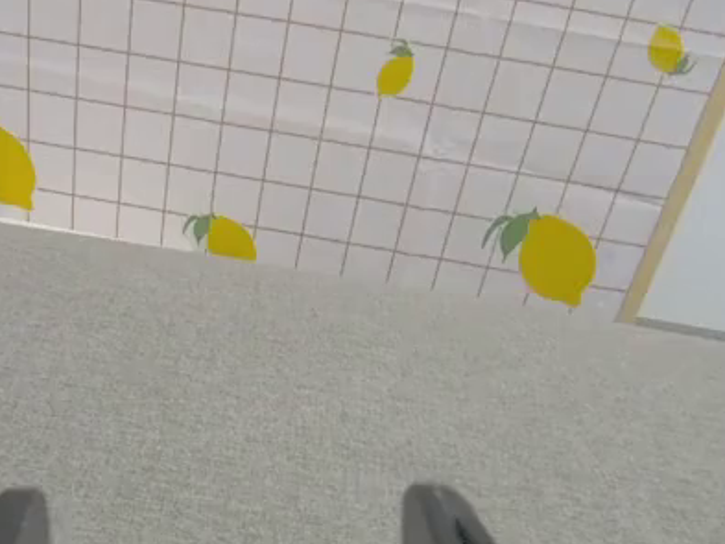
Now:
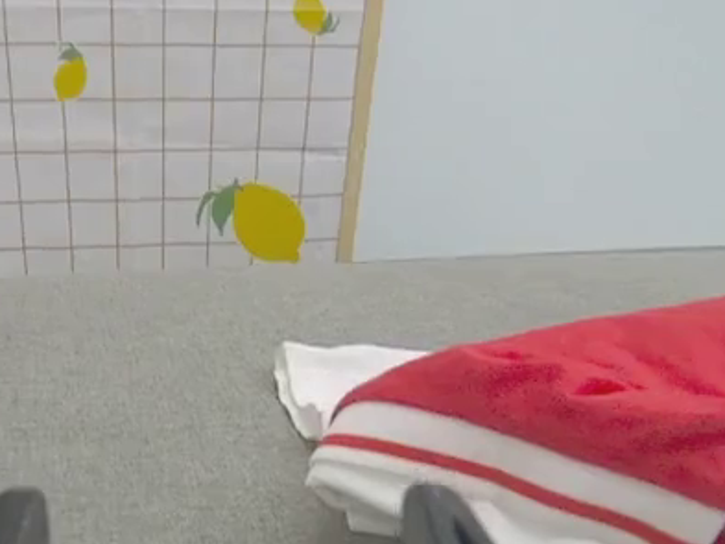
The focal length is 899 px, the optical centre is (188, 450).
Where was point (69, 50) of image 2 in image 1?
[400, 47]
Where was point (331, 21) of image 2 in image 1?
[685, 62]
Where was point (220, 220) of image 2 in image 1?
[507, 246]
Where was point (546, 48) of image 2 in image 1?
out of view
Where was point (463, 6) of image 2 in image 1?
out of view
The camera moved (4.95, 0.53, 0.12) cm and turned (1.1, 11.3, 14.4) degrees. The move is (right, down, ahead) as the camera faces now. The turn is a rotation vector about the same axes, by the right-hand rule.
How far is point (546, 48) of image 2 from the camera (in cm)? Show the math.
Match in image 1: out of view, so can't triangulate
Depth by eye ≈ 110.4 cm
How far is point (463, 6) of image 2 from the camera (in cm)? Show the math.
Match in image 1: out of view, so can't triangulate
Depth by eye ≈ 106.0 cm
